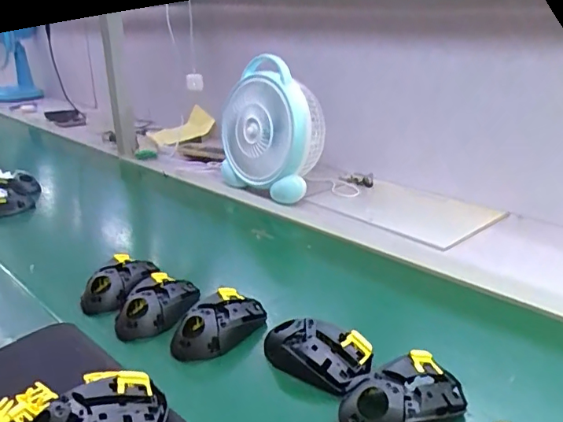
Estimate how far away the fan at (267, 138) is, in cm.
95.4
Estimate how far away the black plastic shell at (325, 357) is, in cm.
50.2
